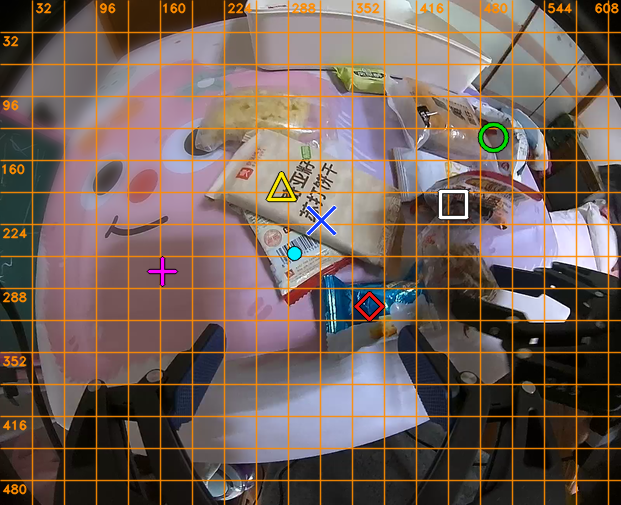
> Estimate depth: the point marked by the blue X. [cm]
About 13.5 cm.
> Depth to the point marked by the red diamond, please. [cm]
Around 13.0 cm.
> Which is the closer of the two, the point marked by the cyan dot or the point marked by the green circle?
It's the point marked by the cyan dot.
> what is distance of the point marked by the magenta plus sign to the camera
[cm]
Somewhere near 14.6 cm.
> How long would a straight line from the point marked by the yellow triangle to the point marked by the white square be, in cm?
It's about 11.5 cm.
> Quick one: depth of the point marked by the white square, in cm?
Approximately 13.9 cm.
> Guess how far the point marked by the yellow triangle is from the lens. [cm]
13.5 cm.
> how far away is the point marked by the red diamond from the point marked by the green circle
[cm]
About 23.8 cm, straight-line.
